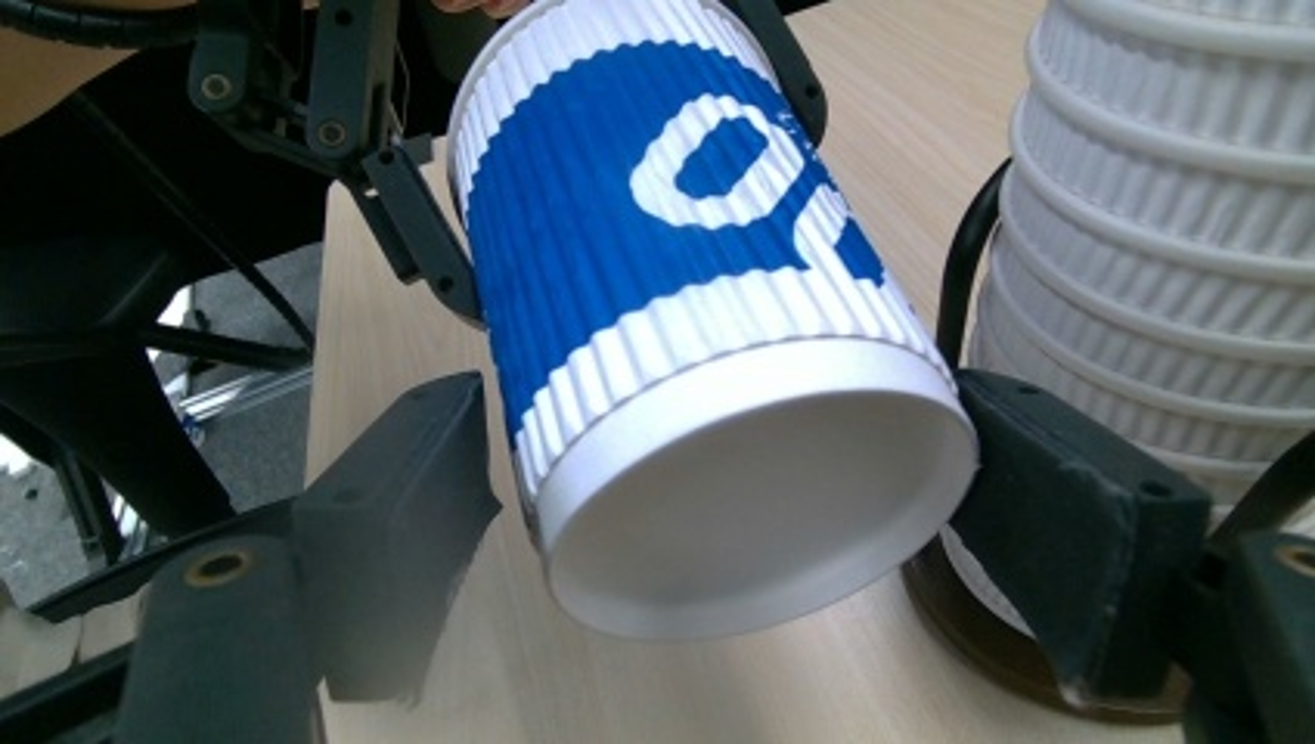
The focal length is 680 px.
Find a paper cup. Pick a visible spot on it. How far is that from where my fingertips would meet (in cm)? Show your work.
Where the fingertips would meet: at (709, 410), depth ≈ 11.2 cm
Paper cup: at (742, 429), depth ≈ 7.1 cm
Forward = object depth − fingertip depth = 7.1 − 11.2 = -4.1 cm
Right of the fingertips ≈ 0.0 cm
Down from the fingertips ≈ 0.0 cm
Straight-line distance = √(forward² + right² + down²) = √((-4.1)² + 0.0² + 0.0²) = 4.1 cm
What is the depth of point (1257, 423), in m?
0.109
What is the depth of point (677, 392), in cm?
7.1
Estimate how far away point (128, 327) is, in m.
0.383
